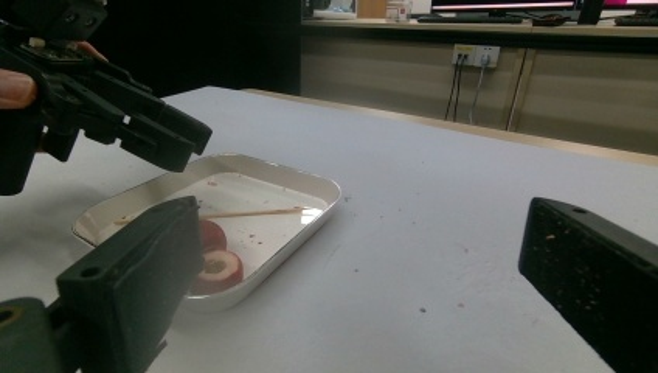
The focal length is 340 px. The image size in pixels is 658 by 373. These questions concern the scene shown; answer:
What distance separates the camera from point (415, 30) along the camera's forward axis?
1427 mm

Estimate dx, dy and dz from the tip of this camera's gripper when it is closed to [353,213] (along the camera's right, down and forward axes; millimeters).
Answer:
(11, 15, 155)

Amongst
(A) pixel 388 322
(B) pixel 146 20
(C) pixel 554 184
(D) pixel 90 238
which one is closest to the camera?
(A) pixel 388 322

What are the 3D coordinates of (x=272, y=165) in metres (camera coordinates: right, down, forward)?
(-0.051, -0.018, 0.305)

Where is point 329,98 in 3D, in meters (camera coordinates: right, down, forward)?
(0.006, -0.453, 1.753)

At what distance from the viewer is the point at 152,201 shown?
277 millimetres

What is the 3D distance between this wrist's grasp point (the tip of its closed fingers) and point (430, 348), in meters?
0.096

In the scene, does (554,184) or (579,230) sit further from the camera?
(554,184)

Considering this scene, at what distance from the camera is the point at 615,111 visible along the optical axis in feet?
3.969

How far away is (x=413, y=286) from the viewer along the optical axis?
0.648 feet

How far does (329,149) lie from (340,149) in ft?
0.040

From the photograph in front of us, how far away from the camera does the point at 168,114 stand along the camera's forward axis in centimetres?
23.1

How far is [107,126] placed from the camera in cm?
20.2

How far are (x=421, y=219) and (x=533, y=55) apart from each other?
1.333 metres

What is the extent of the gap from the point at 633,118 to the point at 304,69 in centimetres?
138.7

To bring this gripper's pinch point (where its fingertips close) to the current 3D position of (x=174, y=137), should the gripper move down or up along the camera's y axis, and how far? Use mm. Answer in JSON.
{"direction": "up", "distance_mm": 38}

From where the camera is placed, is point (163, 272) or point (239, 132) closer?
point (163, 272)

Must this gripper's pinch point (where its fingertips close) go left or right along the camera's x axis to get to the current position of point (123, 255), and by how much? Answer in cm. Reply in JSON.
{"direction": "left", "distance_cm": 4.5}

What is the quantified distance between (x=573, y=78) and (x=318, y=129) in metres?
1.252

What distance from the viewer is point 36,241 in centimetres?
23.9

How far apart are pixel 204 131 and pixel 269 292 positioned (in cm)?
11.9

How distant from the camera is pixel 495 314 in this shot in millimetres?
179

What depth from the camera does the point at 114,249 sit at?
0.200 ft

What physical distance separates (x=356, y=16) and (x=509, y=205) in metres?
1.674

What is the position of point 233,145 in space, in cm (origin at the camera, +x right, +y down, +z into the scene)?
(-11.2, -4.8, 39.8)

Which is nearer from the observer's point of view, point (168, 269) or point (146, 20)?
point (168, 269)

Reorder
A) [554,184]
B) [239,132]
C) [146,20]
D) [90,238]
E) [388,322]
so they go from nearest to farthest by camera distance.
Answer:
[388,322]
[90,238]
[554,184]
[239,132]
[146,20]
